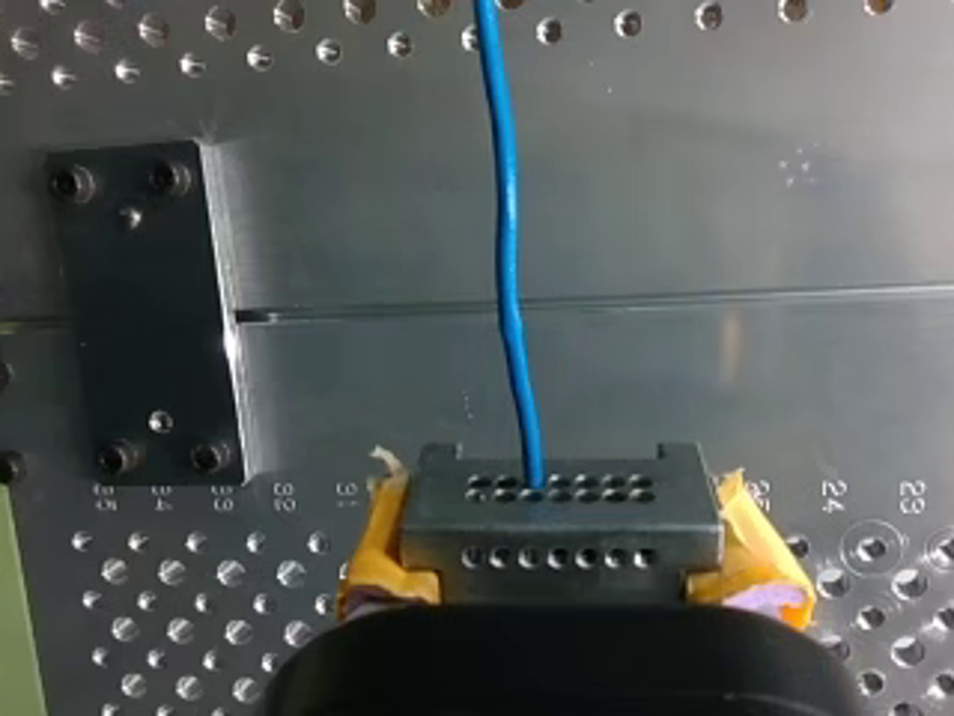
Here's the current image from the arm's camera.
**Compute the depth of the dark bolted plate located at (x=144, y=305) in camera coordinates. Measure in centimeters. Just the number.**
26.2

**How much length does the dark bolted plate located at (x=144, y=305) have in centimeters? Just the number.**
9.9

